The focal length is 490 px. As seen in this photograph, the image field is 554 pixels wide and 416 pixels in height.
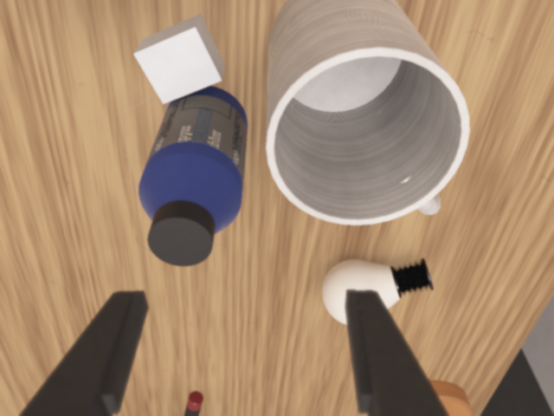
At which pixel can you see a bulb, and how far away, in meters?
(374,280), 0.358 meters

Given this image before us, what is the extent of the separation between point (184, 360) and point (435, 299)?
24.1 centimetres

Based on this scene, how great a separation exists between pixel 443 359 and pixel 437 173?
1.044 feet

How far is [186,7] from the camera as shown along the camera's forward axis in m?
0.274

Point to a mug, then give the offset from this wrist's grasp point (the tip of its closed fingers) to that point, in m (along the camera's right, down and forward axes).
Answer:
(359, 112), offset (0.059, -0.081, 0.179)

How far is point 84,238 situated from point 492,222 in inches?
12.24

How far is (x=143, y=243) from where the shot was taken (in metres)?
0.380

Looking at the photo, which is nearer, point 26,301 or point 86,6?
point 86,6

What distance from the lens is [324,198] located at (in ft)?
0.759

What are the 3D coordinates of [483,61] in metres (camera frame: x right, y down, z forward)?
(0.124, -0.088, 0.294)

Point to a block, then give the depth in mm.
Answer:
(181, 59), 267 mm

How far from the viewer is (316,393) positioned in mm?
507

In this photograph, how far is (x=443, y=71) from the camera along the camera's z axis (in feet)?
0.592

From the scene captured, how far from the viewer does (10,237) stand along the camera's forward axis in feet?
1.232

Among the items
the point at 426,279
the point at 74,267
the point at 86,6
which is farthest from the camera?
the point at 74,267

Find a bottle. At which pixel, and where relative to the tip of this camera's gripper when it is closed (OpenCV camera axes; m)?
[194,175], offset (-0.032, -0.038, 0.112)

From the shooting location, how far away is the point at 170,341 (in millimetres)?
454

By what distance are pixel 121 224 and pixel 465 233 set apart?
0.262m

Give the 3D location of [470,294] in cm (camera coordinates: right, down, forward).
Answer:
(16.5, 7.4, 41.8)

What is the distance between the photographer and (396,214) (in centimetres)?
22.1
